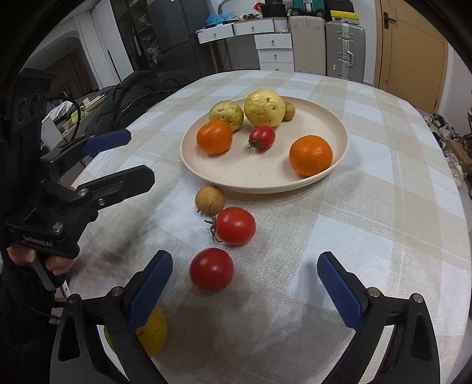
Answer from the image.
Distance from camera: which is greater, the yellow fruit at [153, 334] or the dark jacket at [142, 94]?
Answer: The dark jacket, it's more distant.
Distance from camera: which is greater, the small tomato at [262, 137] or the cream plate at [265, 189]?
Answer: The small tomato, it's more distant.
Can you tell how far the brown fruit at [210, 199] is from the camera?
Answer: Maybe 14.5 centimetres.
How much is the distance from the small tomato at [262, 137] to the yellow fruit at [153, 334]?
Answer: Roughly 19.8 centimetres.
